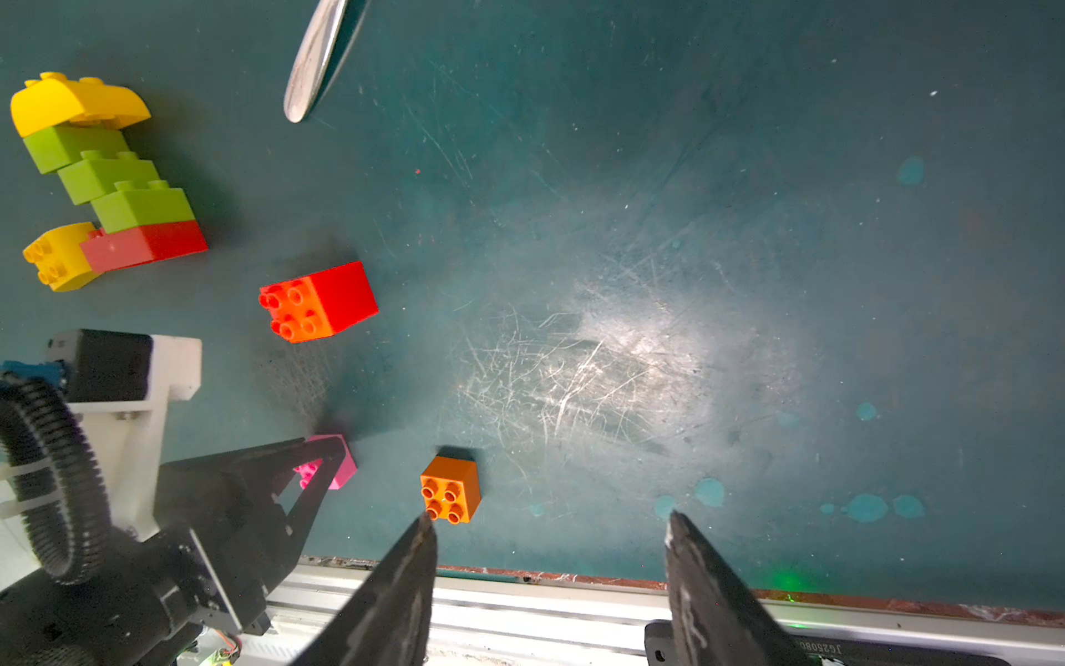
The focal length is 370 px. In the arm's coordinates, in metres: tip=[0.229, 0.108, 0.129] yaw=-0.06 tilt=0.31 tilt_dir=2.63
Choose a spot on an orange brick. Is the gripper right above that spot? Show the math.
Orange brick: at (451, 489)
Going straight down, the gripper lands at: (603, 354)
Offset right in the picture ~ -0.090 m
Offset up in the picture ~ -0.091 m
Picture right, in the arm's axes = (cos(yaw), sin(yaw)) = (cos(-0.06), sin(-0.06)) = (0.998, -0.060)
Picture up, in the arm's axes = (-sin(yaw), cos(yaw)) = (0.060, 0.998)
Move = offset right * picture right + offset up * picture up = -0.090 * (0.998, -0.060) + (-0.091) * (0.060, 0.998) = (-0.095, -0.085) m
New position = tip + move = (0.229, 0.108) + (-0.095, -0.085) = (0.134, 0.023) m
Length of the move = sqrt((-0.095)**2 + (-0.085)**2) = 0.127 m
Lined up (within 0.02 m)? 0.127 >= 0.02, so no
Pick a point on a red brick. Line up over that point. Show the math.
Red brick: at (319, 299)
Going straight down, the gripper lands at: (603, 354)
Offset right in the picture ~ -0.154 m
Offset up in the picture ~ 0.025 m
Picture right, in the arm's axes = (cos(yaw), sin(yaw)) = (cos(-0.06), sin(-0.06)) = (0.998, -0.060)
Picture up, in the arm's axes = (-sin(yaw), cos(yaw)) = (0.060, 0.998)
Move = offset right * picture right + offset up * picture up = -0.154 * (0.998, -0.060) + 0.025 * (0.060, 0.998) = (-0.152, 0.034) m
New position = tip + move = (0.229, 0.108) + (-0.152, 0.034) = (0.077, 0.142) m
Length of the move = sqrt((-0.152)**2 + 0.034**2) = 0.156 m
Lined up to begin with (within 0.02 m)? 0.156 >= 0.02, so no
